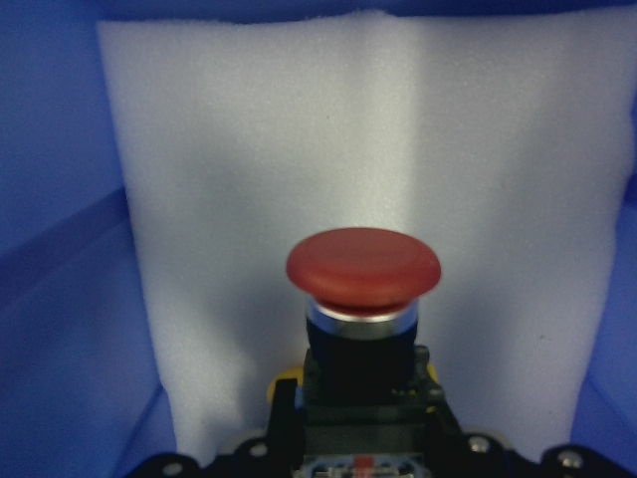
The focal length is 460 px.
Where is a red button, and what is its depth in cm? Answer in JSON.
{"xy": [361, 271], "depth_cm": 13.0}
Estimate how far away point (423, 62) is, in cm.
14.9
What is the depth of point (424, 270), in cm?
13.5
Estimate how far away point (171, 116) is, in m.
0.15
